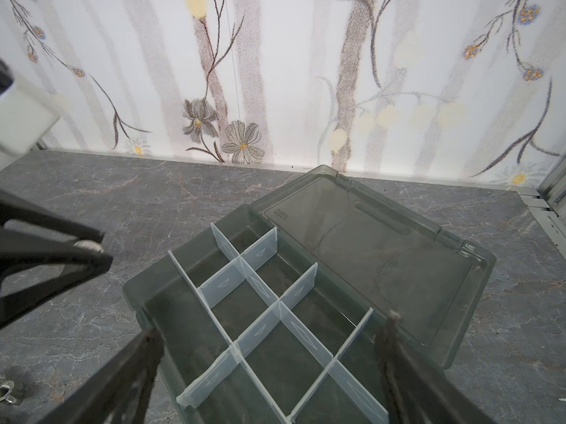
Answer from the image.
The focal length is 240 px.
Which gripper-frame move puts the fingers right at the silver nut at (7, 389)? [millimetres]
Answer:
286mm to the left, then 203mm down, then 90mm forward
